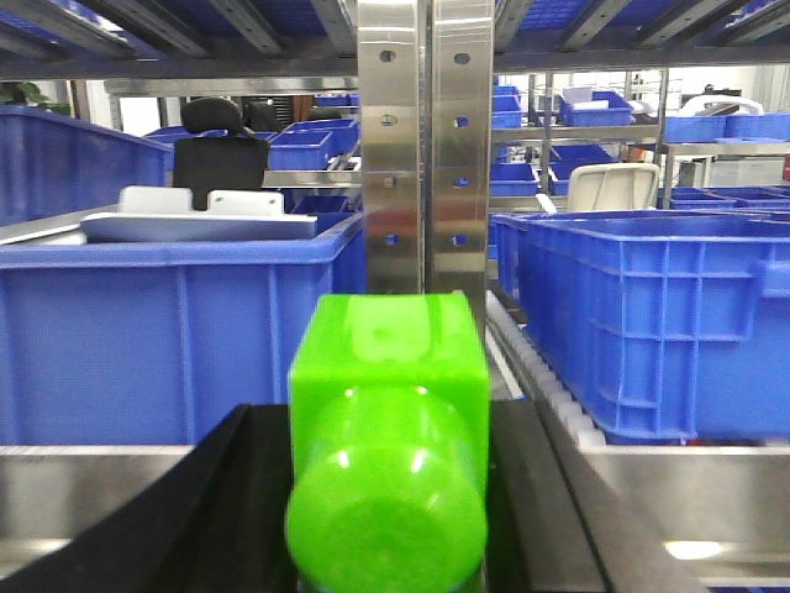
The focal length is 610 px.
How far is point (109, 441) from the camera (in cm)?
46.8
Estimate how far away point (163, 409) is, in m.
0.456
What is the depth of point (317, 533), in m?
0.078
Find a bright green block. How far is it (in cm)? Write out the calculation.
Pixel: (388, 421)
Edge pixels: (291, 442), (488, 442)
Apparent span = 488 - 291 = 197 px
Real span ~ 2.9 cm
Depth = focal length * real span / apparent span = 610 * 2.9 / 197 = 9.0 cm
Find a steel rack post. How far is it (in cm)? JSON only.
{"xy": [426, 148], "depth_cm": 51.1}
